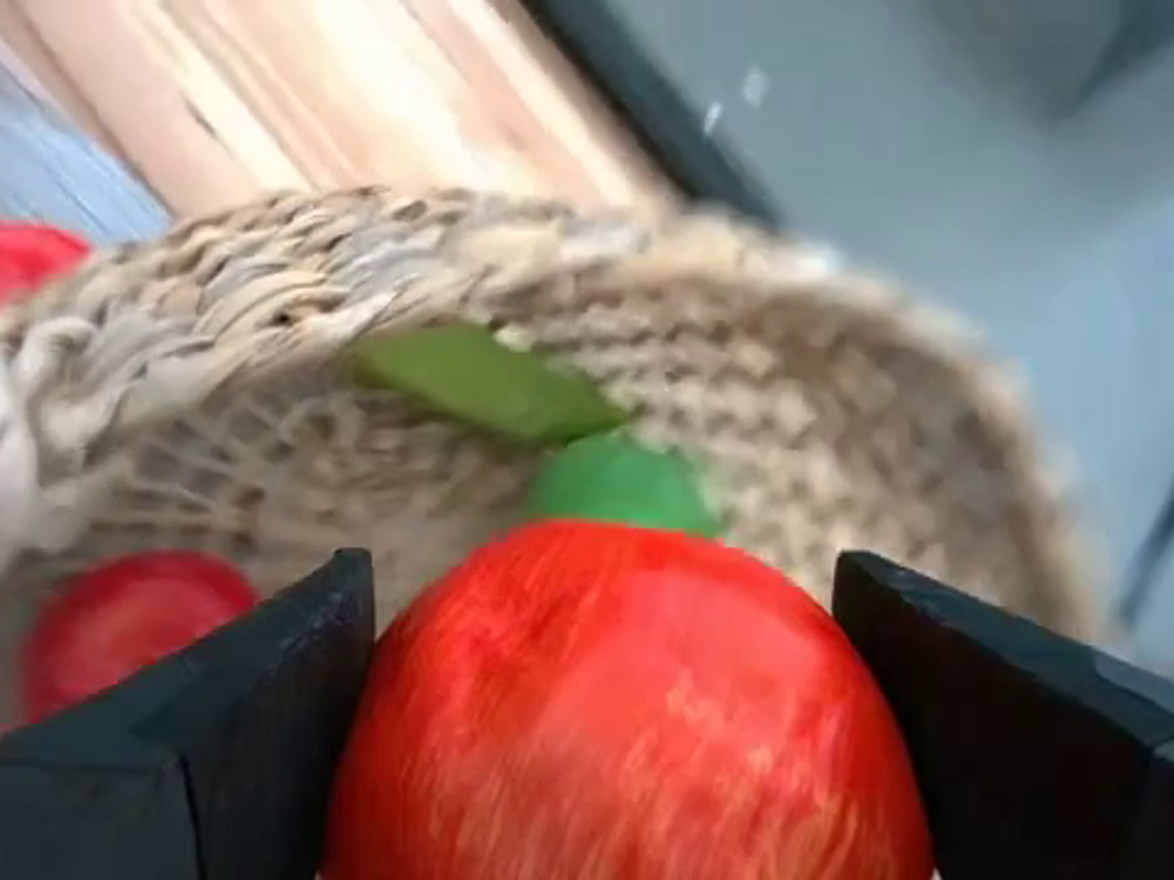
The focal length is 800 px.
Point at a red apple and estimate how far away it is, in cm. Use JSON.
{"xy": [610, 697], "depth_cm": 7.3}
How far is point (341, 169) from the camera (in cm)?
38.3
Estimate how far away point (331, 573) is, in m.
0.097
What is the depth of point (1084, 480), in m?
1.895
